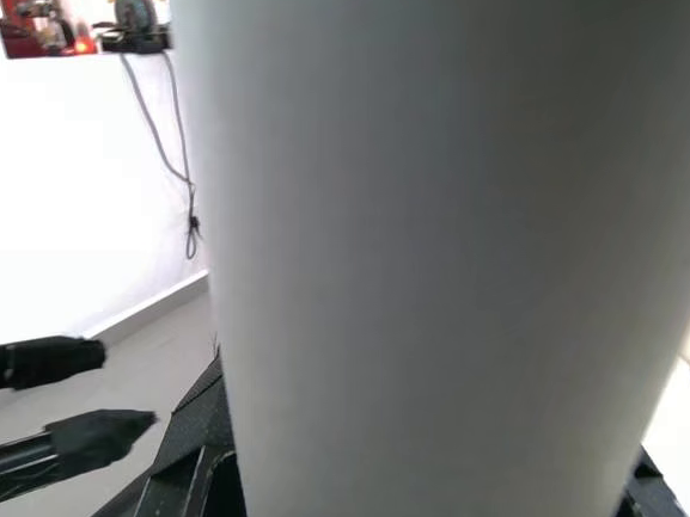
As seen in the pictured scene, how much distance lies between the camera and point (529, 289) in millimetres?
52

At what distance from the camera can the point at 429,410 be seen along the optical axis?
56 mm

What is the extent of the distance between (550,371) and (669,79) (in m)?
0.03

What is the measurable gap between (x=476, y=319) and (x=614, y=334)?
1.5 cm

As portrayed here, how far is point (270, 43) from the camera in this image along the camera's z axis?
5.0 centimetres

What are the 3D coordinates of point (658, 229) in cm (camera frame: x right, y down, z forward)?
(3.3, -0.3, 5.2)

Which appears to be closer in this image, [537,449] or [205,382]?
[537,449]

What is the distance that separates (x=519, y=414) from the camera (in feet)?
0.18

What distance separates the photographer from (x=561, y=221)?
0.05m

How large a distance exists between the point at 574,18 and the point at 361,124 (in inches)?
0.88

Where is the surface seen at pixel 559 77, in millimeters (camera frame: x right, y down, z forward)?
(21, -18, 48)

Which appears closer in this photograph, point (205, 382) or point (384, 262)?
point (384, 262)

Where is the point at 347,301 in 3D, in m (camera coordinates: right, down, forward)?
(0.000, 0.005, 0.054)

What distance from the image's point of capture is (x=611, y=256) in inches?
2.04

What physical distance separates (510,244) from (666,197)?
0.02m

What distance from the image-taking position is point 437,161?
50mm

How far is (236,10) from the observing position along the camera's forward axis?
0.167 ft

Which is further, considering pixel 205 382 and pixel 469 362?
pixel 205 382

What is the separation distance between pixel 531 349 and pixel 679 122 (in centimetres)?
2.8

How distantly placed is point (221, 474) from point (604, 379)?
4.9 centimetres

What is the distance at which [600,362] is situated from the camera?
0.06 metres
